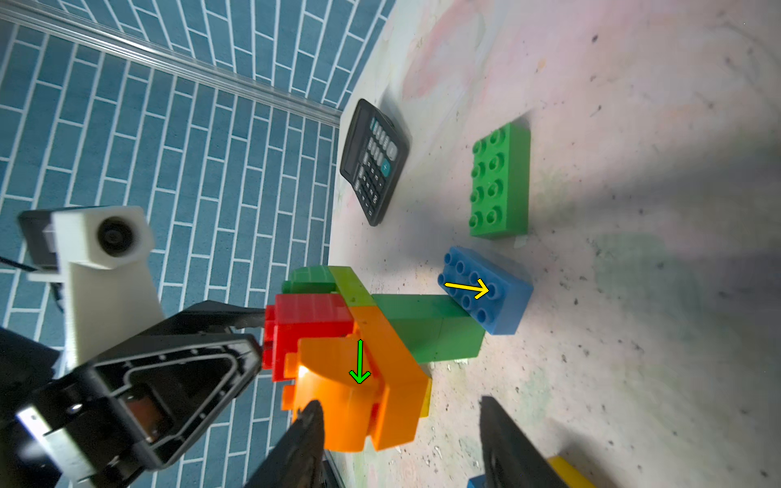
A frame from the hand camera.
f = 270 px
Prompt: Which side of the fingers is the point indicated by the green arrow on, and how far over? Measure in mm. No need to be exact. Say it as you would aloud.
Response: Left: fourteen millimetres.

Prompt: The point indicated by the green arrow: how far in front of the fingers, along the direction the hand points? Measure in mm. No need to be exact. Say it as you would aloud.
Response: Eleven millimetres.

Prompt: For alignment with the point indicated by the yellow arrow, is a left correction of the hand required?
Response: No.

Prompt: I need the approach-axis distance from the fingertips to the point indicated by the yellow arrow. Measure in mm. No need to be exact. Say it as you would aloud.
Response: Seventy-four millimetres.

